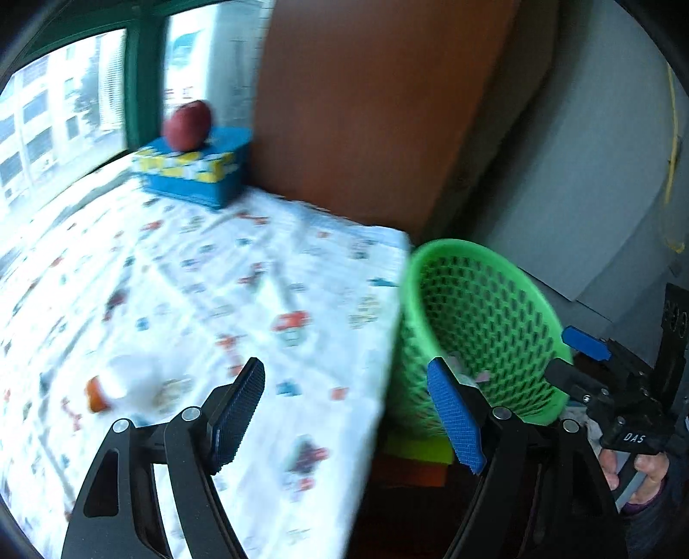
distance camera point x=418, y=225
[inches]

14.8

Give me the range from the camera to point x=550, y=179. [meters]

0.409

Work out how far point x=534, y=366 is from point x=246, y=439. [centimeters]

39.0

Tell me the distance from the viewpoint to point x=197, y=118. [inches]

11.5

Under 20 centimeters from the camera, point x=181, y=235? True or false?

false

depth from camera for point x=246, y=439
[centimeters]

18.9

